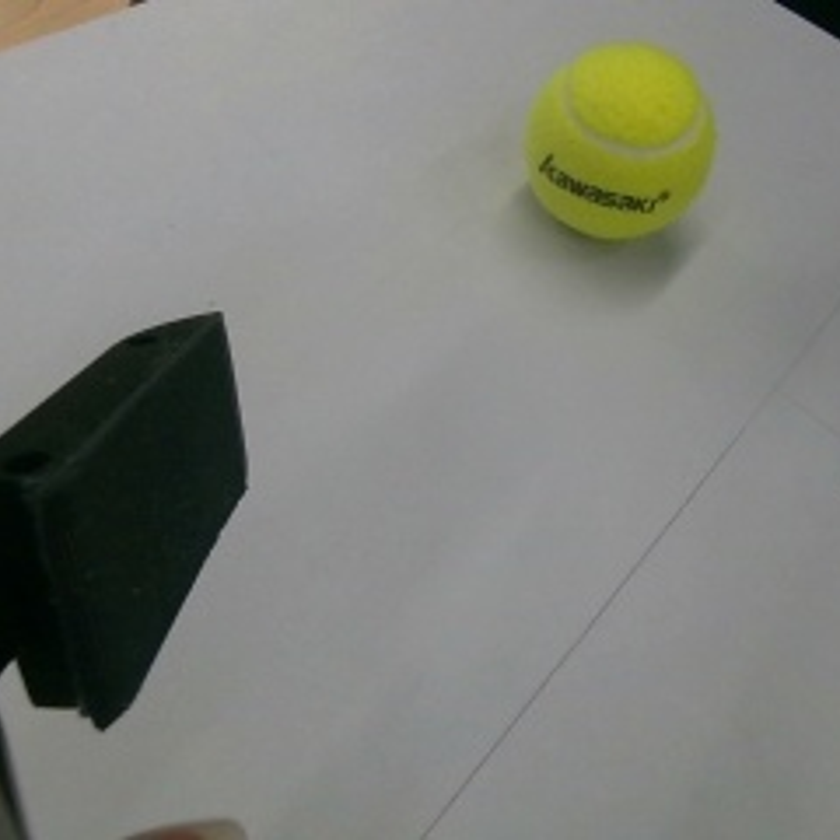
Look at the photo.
1. Let me know whether the tennis ball seen at [621, 127] exceeds 100 millimetres in width. (yes/no)
No
2. Please tell me the depth of the tennis ball seen at [621, 127] as seen from the camera. Roughly is fine. Spell it out.
Two hundred forty-four millimetres
